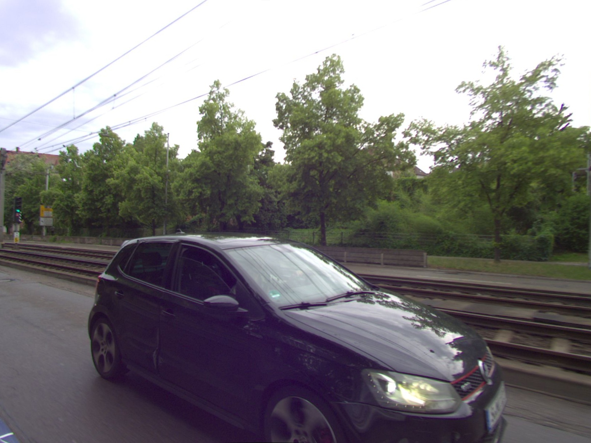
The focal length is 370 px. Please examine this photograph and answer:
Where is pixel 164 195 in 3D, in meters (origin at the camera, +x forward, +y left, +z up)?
(34.44, 12.59, 2.37)

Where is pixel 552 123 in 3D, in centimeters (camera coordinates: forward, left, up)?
(1641, -1079, 404)

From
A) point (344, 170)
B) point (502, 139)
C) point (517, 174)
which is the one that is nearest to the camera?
point (517, 174)

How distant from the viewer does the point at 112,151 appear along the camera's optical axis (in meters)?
42.3

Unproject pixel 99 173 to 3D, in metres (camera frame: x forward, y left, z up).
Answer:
(39.64, 21.93, 5.24)

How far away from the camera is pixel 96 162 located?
39598mm

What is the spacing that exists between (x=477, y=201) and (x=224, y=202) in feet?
60.3

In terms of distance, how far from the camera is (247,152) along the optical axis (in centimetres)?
2755

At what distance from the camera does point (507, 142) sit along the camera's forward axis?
1715 centimetres

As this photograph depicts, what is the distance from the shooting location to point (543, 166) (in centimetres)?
1480

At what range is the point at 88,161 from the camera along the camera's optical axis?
39552 millimetres

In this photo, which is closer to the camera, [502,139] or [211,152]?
[502,139]

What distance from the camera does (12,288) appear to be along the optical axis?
889cm

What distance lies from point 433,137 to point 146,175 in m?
23.4

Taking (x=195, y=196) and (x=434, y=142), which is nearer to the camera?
(x=434, y=142)

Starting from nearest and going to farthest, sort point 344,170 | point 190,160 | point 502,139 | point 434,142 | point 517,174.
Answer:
point 517,174 → point 502,139 → point 434,142 → point 344,170 → point 190,160

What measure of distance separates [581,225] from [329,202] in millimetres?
13686

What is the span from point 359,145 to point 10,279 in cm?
1845

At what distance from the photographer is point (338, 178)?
21.9 metres

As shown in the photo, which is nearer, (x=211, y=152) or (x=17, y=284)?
(x=17, y=284)

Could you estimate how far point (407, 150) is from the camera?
22.5 m

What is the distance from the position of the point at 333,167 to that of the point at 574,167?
391 inches

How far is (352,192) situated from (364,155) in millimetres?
2224
